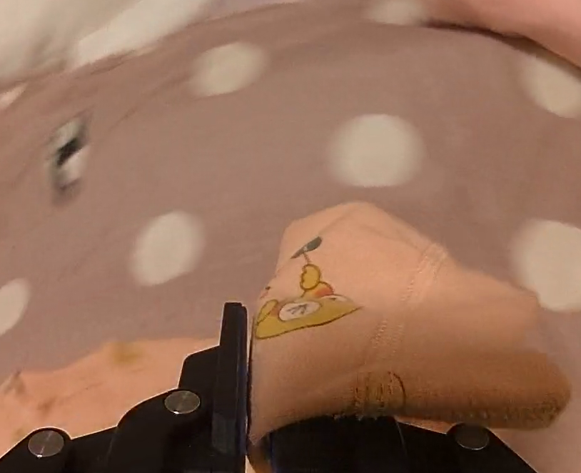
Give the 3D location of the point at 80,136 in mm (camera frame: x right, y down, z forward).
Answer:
(-239, -112, 452)

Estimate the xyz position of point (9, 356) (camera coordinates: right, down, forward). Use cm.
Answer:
(-28.0, 12.7, 36.9)

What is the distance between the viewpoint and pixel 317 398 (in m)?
0.084

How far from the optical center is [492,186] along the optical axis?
32.7 cm

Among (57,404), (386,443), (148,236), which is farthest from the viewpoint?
(148,236)

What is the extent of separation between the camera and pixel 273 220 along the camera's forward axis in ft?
1.222

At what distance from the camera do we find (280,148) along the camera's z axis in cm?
39.5

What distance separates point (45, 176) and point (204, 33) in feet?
0.838

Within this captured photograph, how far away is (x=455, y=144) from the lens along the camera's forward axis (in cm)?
35.1

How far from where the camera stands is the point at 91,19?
20.76 inches

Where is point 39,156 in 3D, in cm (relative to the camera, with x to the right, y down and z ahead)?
(-30.1, -9.4, 46.3)

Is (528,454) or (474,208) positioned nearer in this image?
(528,454)

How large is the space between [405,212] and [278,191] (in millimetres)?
113

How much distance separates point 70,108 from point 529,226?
49.8 centimetres

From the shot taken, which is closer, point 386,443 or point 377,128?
point 386,443

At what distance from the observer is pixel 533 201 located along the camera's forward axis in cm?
30.8

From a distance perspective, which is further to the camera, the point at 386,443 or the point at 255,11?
the point at 255,11

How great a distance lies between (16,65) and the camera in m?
0.494

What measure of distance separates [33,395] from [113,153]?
0.261 metres

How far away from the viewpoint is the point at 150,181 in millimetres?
420

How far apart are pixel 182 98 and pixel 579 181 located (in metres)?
0.387

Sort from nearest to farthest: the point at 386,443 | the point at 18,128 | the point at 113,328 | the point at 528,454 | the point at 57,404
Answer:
the point at 386,443 < the point at 528,454 < the point at 57,404 < the point at 113,328 < the point at 18,128

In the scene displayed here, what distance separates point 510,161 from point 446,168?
0.057 metres
